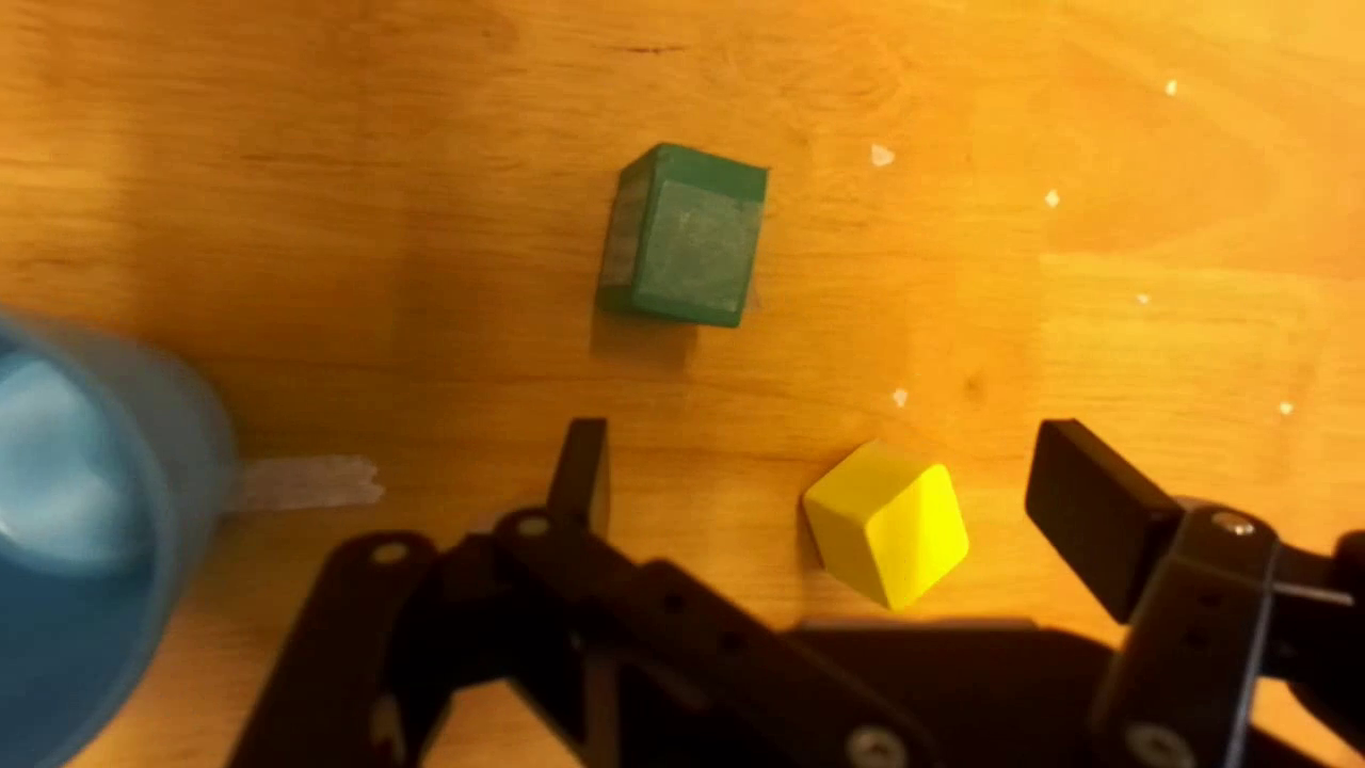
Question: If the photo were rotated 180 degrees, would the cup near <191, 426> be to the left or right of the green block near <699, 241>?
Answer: Right

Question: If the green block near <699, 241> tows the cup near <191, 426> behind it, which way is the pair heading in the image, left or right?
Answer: Right

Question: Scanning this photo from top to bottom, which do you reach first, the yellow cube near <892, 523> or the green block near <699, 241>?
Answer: The green block

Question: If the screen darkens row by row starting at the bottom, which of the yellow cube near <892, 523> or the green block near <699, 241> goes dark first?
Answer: The yellow cube

